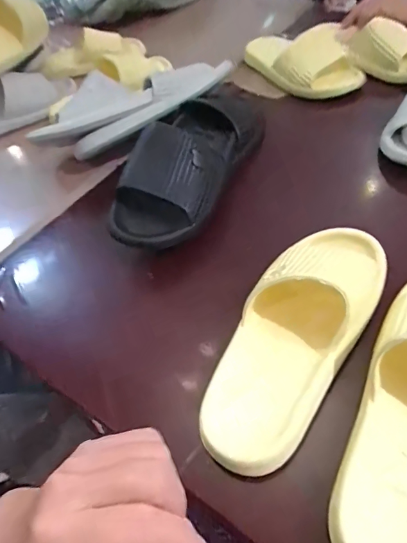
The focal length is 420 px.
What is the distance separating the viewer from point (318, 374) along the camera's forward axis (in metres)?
0.35

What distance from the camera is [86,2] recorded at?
114.9cm

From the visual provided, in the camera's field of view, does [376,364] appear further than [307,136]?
No

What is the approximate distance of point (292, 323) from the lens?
422mm

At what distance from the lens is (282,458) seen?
1.059 feet

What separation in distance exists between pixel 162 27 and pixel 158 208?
0.76 meters

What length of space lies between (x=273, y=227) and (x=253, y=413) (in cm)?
36.1

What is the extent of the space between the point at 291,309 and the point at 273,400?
0.346ft

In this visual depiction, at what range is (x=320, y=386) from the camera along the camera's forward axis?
1.155ft

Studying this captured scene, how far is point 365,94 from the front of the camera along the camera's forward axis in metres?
0.70

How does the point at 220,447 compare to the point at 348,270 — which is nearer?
the point at 220,447

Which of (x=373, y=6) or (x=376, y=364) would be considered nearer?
(x=376, y=364)

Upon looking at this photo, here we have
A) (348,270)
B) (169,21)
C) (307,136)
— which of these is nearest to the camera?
(348,270)

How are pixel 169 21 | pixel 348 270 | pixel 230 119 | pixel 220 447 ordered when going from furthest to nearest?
pixel 169 21 → pixel 230 119 → pixel 348 270 → pixel 220 447

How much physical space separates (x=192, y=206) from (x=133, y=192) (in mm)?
69

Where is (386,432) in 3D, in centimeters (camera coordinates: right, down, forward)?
(14.0, 12.3, 31.6)

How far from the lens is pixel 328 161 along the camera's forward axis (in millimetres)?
686

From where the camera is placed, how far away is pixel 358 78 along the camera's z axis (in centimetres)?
69.0

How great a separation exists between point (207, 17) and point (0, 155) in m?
0.64

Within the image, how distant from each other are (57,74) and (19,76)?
8.2 centimetres

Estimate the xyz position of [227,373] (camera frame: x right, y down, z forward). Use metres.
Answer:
(0.021, 0.090, 0.367)

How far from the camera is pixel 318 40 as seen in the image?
70.0 cm

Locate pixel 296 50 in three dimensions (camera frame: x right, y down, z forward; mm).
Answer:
(153, -365, 705)
